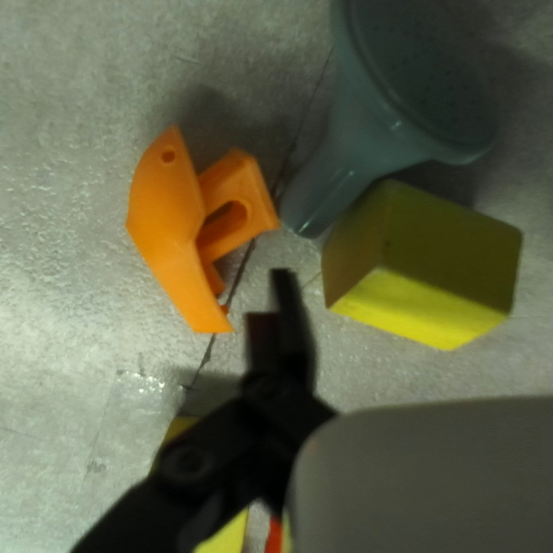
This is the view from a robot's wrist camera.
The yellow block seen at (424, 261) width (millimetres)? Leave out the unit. 52
